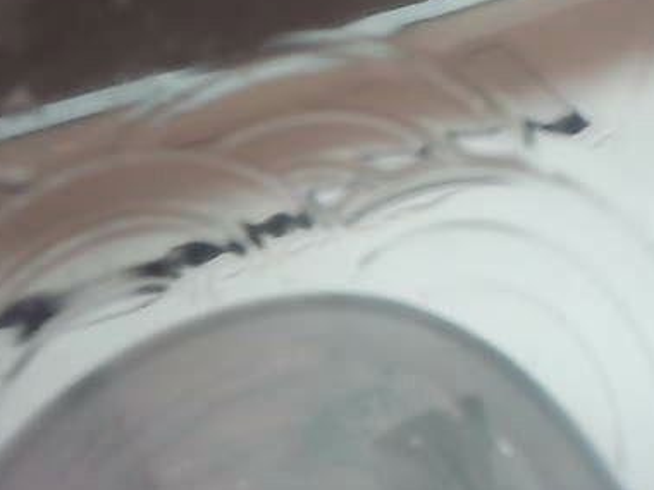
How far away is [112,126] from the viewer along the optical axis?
1.461 ft

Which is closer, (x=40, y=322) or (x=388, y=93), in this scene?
(x=40, y=322)

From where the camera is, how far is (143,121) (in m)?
0.45

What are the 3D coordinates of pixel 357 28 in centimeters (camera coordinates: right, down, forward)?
(1.9, -13.3, 48.0)

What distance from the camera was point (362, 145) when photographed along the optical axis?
16.86 inches

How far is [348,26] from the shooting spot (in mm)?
476

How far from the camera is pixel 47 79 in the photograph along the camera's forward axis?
422mm

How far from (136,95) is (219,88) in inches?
1.80

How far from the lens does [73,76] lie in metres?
0.43

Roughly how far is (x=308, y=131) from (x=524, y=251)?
144mm

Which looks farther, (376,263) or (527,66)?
(527,66)

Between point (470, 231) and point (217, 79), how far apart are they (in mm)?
181

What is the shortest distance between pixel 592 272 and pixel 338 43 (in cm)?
22.0

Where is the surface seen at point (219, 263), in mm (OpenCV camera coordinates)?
(-52, 9, 384)

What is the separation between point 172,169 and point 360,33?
0.15 m

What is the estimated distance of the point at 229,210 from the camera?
1.333 ft

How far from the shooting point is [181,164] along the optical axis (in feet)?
1.41

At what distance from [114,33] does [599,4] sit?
0.31 meters

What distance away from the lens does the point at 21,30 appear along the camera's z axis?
39.5cm

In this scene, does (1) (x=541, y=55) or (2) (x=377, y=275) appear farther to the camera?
(1) (x=541, y=55)

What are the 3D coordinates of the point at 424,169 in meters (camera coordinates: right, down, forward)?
(0.052, -0.040, 0.411)
